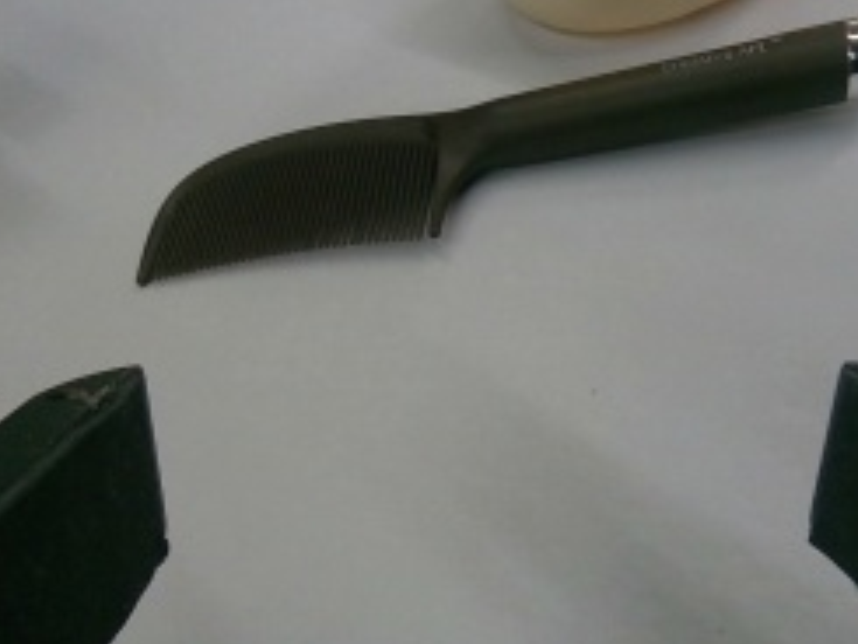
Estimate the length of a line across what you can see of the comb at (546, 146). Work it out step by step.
Real size ≈ 20.8 cm
Edge pixels: (152, 227), (848, 85)
Size in the image = √((848 - 152)² + (227 - 85)²) = 710 px
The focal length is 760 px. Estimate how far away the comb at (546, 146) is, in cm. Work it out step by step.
Depth = focal length × real size / size in the image = 760 × 20.8 / 710 = 22.3 cm
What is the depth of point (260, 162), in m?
0.249
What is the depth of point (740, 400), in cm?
16.1
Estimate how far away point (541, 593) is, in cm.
15.3
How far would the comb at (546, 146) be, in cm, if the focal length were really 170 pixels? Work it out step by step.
Depth = focal length × real size / size in the image = 170 × 20.8 / 710 = 5.0 cm
